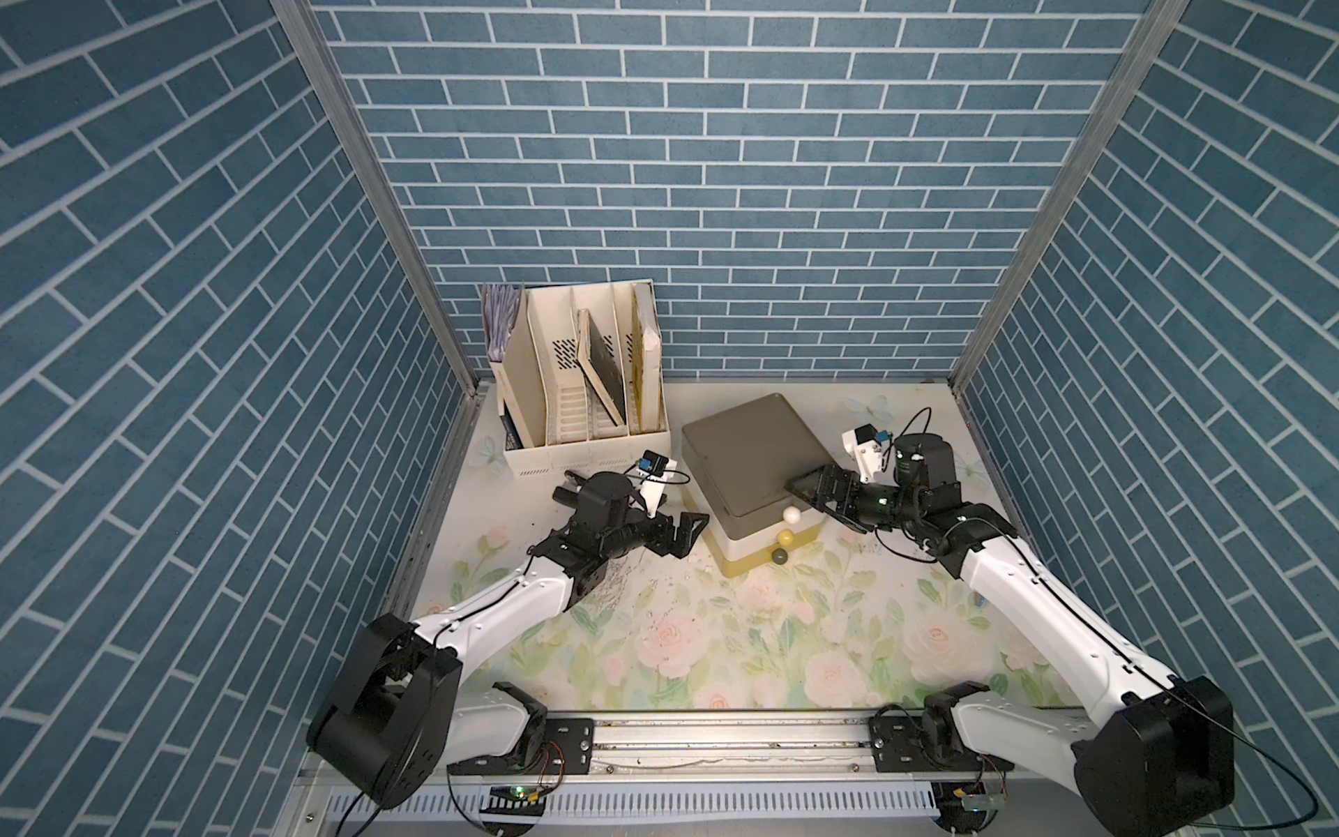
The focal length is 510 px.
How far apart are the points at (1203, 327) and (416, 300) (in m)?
1.298
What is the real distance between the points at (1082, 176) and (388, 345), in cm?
125.9
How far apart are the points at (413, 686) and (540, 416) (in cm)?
68.2
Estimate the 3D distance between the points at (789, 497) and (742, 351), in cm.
51.1
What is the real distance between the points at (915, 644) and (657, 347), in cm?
67.4
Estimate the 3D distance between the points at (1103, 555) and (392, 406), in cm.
126.1
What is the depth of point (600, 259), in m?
1.022
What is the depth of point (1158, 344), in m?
0.733
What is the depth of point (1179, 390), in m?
0.704
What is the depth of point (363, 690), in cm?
42.7
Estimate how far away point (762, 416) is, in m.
0.897
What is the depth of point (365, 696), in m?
0.427
